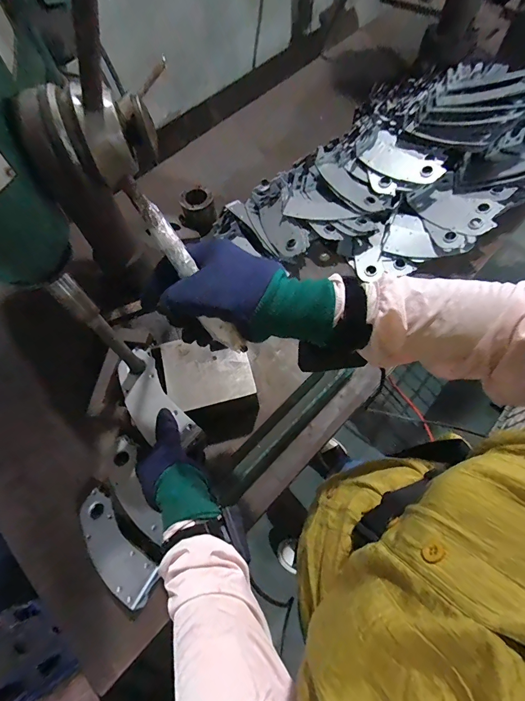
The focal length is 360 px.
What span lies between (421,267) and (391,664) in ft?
2.363

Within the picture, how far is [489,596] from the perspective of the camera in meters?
0.180

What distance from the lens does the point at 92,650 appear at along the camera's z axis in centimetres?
52.5

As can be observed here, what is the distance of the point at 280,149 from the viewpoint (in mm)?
958

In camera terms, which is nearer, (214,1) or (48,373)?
(48,373)

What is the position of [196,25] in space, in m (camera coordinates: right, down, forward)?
(-0.219, -1.074, 1.180)

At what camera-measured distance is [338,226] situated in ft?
2.480

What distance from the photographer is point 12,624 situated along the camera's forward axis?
2.169 feet

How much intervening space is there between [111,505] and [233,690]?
36.0cm

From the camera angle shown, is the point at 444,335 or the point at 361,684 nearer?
the point at 361,684

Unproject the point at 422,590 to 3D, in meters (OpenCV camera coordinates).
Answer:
(0.092, 0.137, 0.204)

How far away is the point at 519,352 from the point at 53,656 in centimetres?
95.4

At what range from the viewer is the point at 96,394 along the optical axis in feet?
1.662

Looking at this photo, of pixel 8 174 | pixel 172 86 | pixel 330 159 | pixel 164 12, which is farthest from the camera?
pixel 172 86

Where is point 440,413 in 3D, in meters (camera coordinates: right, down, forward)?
(0.717, 0.254, 1.435)

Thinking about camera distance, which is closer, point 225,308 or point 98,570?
point 225,308

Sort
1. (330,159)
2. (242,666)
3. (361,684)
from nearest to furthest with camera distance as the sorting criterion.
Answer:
(361,684), (242,666), (330,159)

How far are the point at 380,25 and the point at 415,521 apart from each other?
5.177 feet

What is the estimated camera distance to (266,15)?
1332 mm

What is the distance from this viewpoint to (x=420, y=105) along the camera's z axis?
724 mm

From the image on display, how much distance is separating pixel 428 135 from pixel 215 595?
2.896ft

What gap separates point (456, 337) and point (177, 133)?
1.454 metres

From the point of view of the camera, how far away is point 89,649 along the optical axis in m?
0.528
